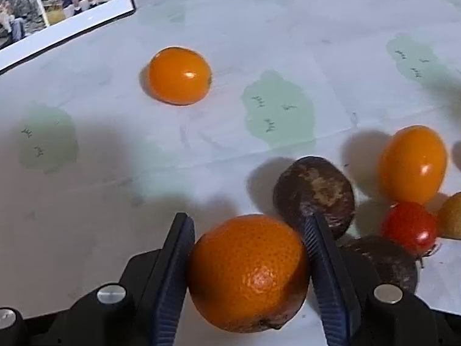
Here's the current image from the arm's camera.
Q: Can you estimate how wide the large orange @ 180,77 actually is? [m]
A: 0.040
